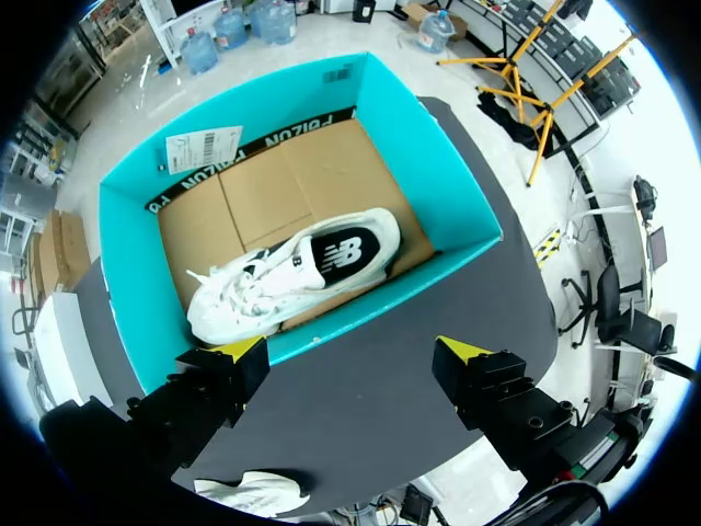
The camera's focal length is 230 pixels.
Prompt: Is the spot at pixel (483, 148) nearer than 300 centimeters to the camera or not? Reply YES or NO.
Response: YES.

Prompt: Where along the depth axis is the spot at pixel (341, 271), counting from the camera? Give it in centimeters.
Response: Roughly 25.6 centimeters from the viewpoint.

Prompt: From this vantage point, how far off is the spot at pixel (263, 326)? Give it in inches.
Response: About 9.3 inches.

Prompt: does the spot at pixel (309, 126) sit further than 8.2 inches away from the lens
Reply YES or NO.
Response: YES.

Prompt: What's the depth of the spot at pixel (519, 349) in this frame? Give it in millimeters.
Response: Its depth is about 349 millimeters.

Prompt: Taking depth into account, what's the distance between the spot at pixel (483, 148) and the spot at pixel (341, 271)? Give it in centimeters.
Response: Around 162.3 centimeters, point to point.

